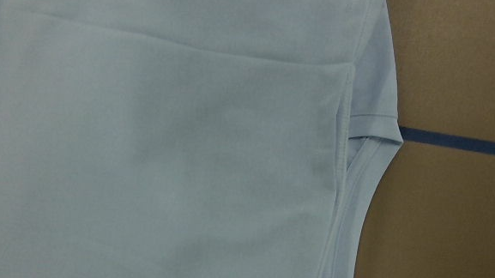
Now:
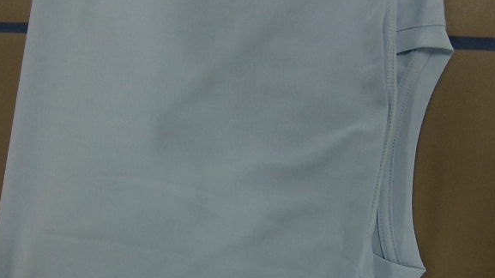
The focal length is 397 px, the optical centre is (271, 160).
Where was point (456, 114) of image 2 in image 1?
[400, 204]
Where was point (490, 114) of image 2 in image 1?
[431, 208]
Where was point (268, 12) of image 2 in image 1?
[225, 79]
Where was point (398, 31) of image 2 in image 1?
[352, 117]
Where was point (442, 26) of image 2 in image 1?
[393, 117]
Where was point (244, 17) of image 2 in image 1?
[201, 82]
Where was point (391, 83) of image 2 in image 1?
[341, 167]
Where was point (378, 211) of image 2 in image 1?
out of view
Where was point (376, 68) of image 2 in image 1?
[327, 151]
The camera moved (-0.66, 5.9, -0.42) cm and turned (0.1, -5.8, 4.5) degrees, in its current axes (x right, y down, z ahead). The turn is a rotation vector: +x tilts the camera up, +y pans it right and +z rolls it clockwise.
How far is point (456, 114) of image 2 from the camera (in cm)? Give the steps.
Match in image 1: (400, 204)
Lens distortion: small
With the camera's turn undone = (400, 204) rotated by (-0.1, 5.8, -4.5) degrees = (449, 194)
Shift in y = 194 - 114 = 80 px
Pixels from centre = 194 - 160 = 34 px
Depth = (focal length * move down - pixels from centre * move ahead) / shift = (397 * 5.9 - 34 * (-0.42)) / 80 = (2342.3 - (-14.28)) / 80 = 2356.58 / 80 = 29.5 cm
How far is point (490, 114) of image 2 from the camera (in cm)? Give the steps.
Match in image 1: (431, 208)
Lens distortion: small
With the camera's turn undone = (431, 208) rotated by (-0.1, 5.8, -4.5) degrees = (483, 196)
Shift in y = 196 - 114 = 82 px
Pixels from centre = 196 - 160 = 36 px
Depth = (focal length * move down - pixels from centre * move ahead) / shift = (397 * 5.9 - 36 * (-0.42)) / 82 = (2342.3 - (-15.12)) / 82 = 2357.42 / 82 = 28.7 cm
